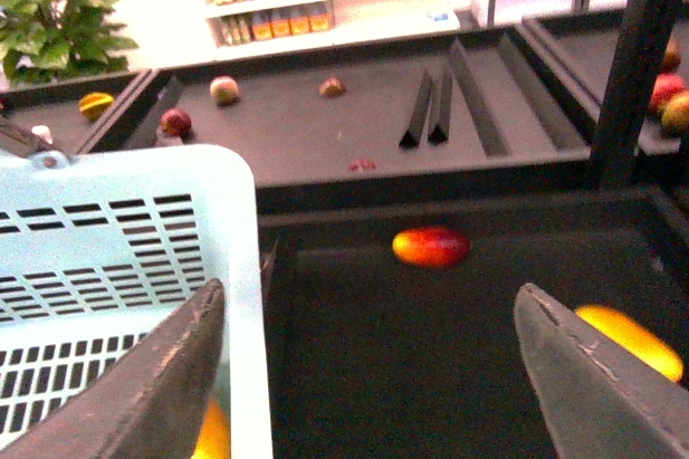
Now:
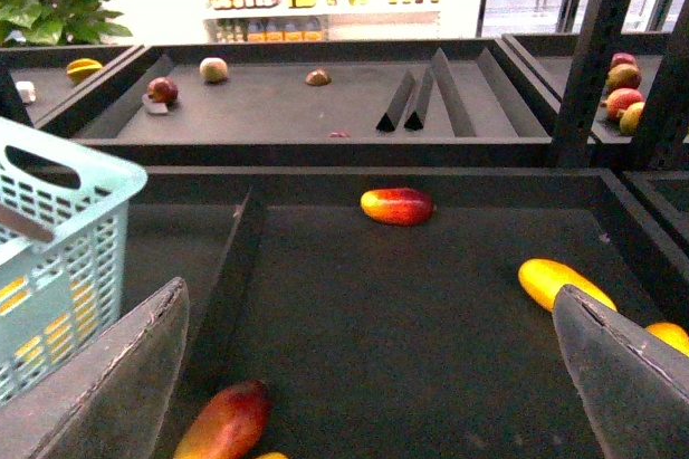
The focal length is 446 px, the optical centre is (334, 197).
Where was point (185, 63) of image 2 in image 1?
[195, 82]
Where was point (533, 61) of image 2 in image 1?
[559, 51]
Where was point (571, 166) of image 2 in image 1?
[613, 184]
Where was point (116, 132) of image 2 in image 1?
hidden
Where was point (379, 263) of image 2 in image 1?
[418, 315]
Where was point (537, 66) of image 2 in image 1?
[565, 57]
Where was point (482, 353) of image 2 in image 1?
[538, 421]
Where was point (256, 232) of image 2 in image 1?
[288, 288]
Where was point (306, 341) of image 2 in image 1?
[352, 417]
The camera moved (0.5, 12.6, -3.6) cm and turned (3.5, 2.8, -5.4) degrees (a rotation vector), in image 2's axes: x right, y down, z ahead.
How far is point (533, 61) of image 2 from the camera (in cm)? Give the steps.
In image 1: (559, 51)
Lens distortion: small
Corrected for the turn = (559, 51) rotated by (-3.5, -2.8, 5.4) degrees = (540, 103)
Shift in y = 103 − 61 = 42 px
Pixels from centre = 103 − 197 = -94 px
Depth = (focal length × move down − pixels from centre × move ahead) ÷ shift = (446 × 12.6 − (-94) × (-3.6)) ÷ 42 = (5619.6 − 338.4) ÷ 42 = 5281.2 ÷ 42 = 125.7 cm
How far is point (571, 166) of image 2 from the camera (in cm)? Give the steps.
In image 1: (613, 184)
Lens distortion: small
Corrected for the turn = (613, 184) rotated by (-3.5, -2.8, 5.4) degrees = (583, 236)
Shift in y = 236 − 166 = 70 px
Pixels from centre = 236 − 197 = 39 px
Depth = (focal length × move down − pixels from centre × move ahead) ÷ shift = (446 × 12.6 − 39 × (-3.6)) ÷ 70 = (5619.6 − (-140.4)) ÷ 70 = 5760 ÷ 70 = 82.3 cm
